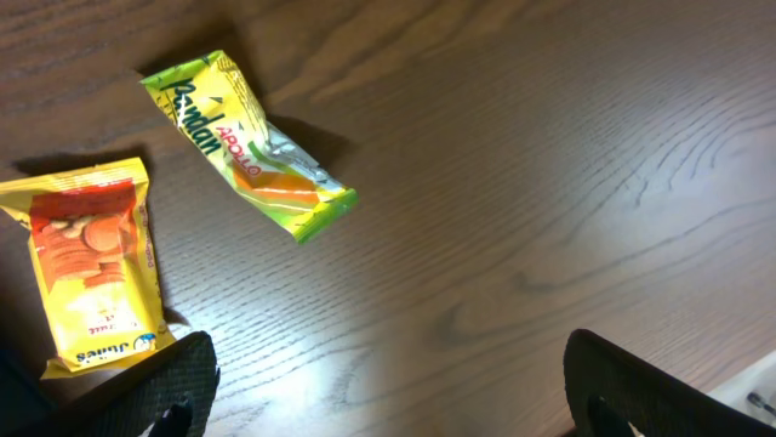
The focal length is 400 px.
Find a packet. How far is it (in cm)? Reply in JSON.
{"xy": [79, 208], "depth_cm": 20.0}
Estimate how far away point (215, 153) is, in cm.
20.4
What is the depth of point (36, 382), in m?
0.235
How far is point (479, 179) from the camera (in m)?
0.287
